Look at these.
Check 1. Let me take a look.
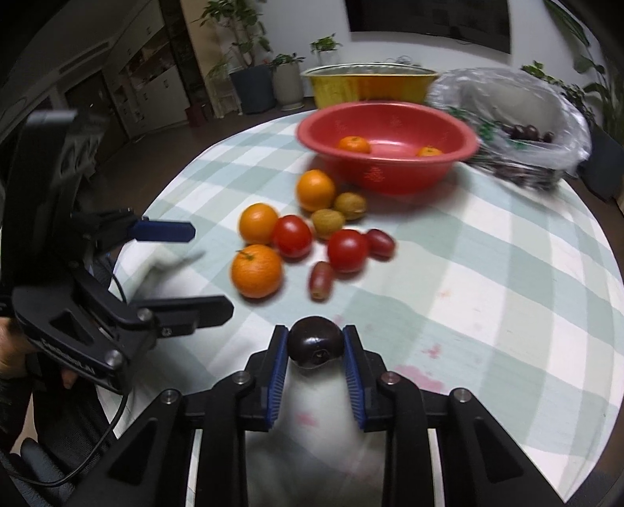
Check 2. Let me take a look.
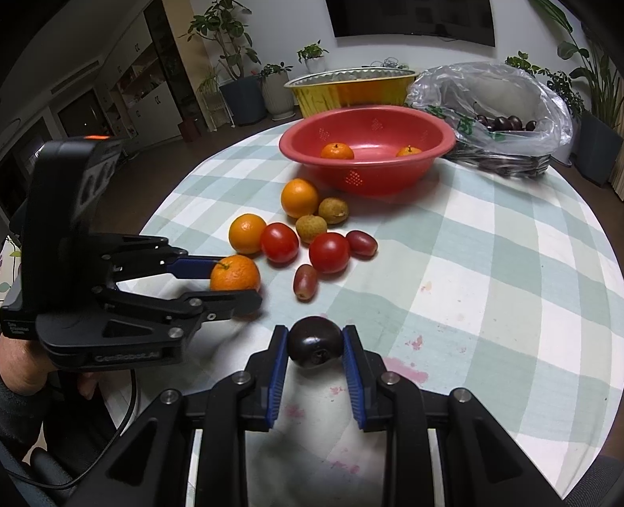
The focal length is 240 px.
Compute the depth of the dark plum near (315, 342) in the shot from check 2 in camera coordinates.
106 mm
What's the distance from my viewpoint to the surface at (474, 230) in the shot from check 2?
186 mm
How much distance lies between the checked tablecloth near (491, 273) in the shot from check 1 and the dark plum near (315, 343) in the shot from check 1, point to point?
150 mm
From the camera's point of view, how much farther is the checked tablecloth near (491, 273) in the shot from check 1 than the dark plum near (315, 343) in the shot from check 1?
48 mm
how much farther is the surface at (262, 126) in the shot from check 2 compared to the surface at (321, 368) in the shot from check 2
2028 mm
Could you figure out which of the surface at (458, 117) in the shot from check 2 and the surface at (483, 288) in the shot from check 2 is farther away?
The surface at (458, 117) in the shot from check 2
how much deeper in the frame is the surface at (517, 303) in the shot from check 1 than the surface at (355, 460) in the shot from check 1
39 mm
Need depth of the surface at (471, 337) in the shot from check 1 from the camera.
126 mm
